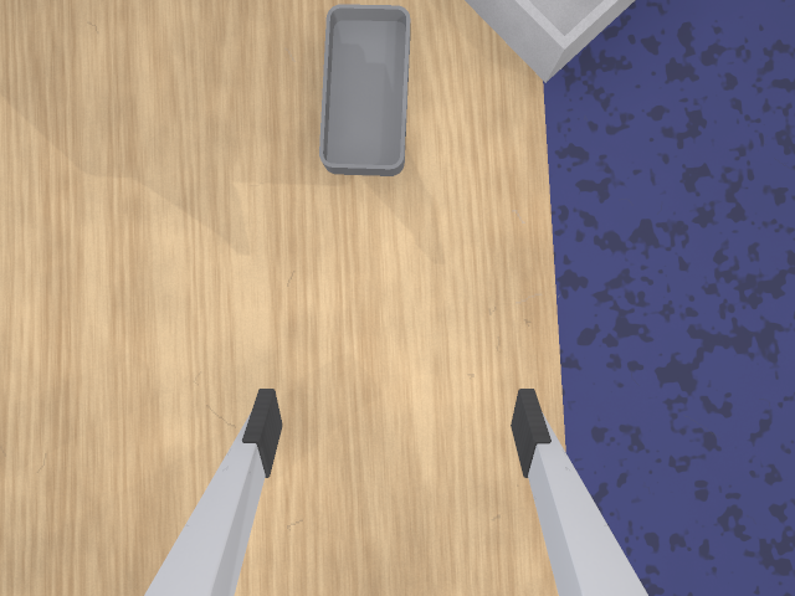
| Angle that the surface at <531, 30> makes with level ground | 90 deg |
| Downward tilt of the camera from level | 87 deg |
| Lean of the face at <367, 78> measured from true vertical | 90 deg |
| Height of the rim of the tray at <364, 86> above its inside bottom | 0.008 m |
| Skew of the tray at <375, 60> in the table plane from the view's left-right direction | 87 deg |
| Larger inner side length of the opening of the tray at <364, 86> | 0.067 m |
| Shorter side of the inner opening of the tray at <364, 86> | 0.033 m |
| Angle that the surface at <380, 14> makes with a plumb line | 3 deg |
